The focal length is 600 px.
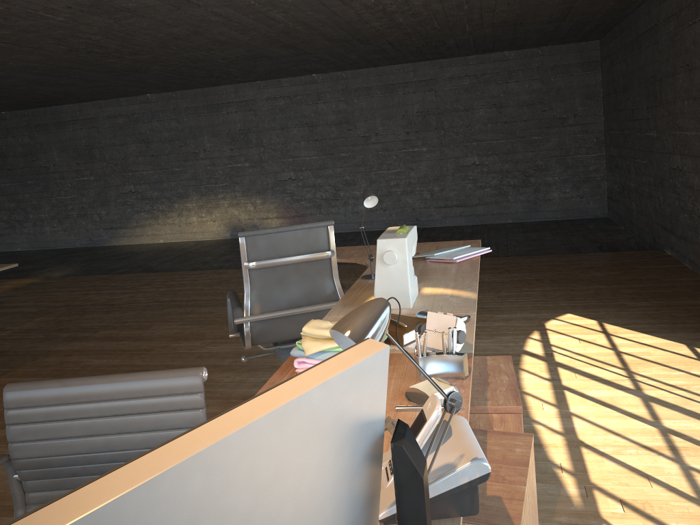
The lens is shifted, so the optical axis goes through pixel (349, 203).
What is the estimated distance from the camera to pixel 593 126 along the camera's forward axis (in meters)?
8.90

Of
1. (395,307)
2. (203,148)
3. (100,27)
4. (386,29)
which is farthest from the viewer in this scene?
(203,148)

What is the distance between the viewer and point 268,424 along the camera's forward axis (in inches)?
21.6

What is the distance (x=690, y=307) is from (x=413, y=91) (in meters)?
5.92

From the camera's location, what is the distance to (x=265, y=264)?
269 cm

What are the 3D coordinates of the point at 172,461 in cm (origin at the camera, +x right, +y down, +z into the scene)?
(-14, 20, 47)

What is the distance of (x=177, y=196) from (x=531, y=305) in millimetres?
7442

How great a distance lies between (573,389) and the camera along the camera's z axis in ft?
10.2

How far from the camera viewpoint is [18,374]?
13.5 ft

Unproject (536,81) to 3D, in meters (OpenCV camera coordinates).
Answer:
(2.79, -1.83, 9.00)

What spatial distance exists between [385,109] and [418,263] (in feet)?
22.3

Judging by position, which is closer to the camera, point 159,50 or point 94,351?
point 94,351

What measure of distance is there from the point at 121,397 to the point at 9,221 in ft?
37.9

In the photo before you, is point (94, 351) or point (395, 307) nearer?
point (395, 307)

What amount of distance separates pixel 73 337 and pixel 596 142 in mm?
7403

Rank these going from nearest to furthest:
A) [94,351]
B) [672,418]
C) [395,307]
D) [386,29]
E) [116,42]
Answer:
[395,307] < [672,418] < [94,351] < [116,42] < [386,29]

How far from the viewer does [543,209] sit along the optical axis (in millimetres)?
9201

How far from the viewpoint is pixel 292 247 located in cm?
276

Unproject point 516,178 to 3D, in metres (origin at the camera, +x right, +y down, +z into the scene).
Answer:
(2.55, -0.39, 9.23)

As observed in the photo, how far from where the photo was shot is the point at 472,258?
2986mm

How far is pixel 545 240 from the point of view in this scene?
24.9 ft

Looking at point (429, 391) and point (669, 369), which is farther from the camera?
point (669, 369)

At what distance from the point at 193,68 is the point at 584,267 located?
17.5 feet
